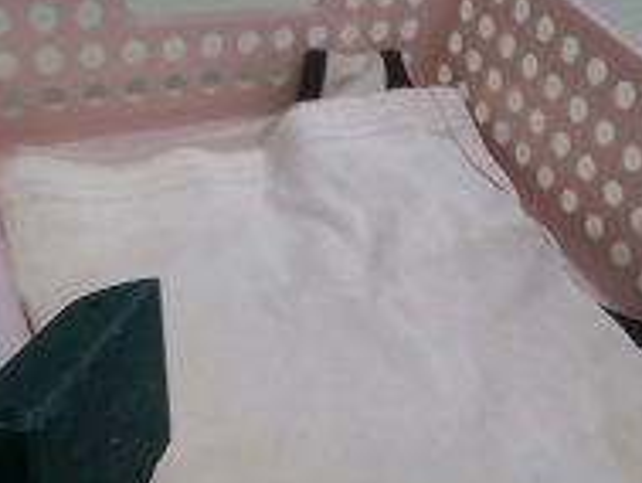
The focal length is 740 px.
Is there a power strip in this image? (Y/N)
N
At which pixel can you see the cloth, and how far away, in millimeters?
[409, 362], 228 mm
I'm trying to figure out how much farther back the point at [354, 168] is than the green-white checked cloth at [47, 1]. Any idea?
This image doesn't seem to have a green-white checked cloth in it.
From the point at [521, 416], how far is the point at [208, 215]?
about 128 mm
